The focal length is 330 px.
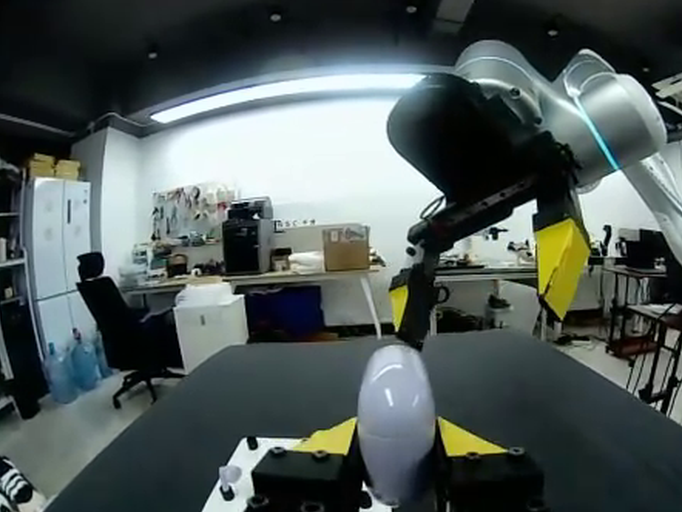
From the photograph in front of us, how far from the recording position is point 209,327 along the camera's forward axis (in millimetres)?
2054

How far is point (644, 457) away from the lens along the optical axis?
164mm

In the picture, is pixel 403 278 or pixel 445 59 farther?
pixel 445 59

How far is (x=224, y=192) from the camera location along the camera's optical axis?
3225 mm

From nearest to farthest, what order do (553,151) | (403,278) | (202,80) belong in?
(553,151) < (403,278) < (202,80)

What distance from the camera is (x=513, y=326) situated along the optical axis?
266.1cm

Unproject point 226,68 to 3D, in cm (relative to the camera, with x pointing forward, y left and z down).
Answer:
(275.2, 122.9, -189.2)

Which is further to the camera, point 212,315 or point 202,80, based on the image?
point 202,80

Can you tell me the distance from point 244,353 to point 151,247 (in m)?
3.280

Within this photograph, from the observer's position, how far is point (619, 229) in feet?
8.956

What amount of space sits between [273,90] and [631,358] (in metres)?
3.994

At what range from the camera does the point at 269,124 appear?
3.210 m

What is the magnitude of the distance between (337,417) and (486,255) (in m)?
2.511

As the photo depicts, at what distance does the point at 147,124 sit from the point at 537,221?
4260mm

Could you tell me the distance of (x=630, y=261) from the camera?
1.866 metres

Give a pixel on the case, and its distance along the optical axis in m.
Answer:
(395, 421), 0.076 m

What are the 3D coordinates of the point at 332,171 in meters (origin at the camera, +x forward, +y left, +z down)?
(3.132, 0.101, -0.824)

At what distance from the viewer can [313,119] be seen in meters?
3.162
